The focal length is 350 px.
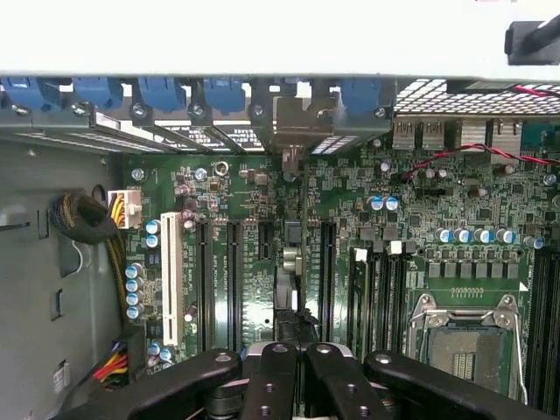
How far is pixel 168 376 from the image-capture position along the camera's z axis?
8.9 cm

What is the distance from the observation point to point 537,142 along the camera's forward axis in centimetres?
21.8

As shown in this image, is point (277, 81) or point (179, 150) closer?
point (277, 81)

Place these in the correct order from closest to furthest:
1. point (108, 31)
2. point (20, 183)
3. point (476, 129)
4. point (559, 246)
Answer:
point (108, 31)
point (20, 183)
point (476, 129)
point (559, 246)

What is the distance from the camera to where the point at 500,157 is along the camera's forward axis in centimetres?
19.4

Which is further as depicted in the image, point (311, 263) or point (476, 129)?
point (311, 263)

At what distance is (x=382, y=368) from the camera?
0.314ft

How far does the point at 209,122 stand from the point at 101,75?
0.147 feet

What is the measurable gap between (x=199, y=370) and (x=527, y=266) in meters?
0.23

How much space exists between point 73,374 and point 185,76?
7.40 inches

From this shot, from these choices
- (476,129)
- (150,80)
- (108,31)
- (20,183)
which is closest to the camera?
(108,31)

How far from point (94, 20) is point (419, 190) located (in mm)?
199

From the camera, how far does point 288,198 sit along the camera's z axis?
22.8 centimetres

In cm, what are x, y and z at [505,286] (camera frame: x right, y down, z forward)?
(15.3, 4.9, 23.1)

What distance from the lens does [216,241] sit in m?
0.23

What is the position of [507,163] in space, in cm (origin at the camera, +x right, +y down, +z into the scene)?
(13.0, -2.9, 19.4)

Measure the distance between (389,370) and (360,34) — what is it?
86 mm

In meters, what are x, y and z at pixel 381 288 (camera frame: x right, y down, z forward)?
(0.069, 0.050, 0.230)

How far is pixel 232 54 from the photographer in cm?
7.4

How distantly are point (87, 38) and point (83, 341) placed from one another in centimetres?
18.1

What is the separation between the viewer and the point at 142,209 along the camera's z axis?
0.750 feet

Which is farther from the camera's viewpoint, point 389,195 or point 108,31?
point 389,195

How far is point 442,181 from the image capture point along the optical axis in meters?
0.23
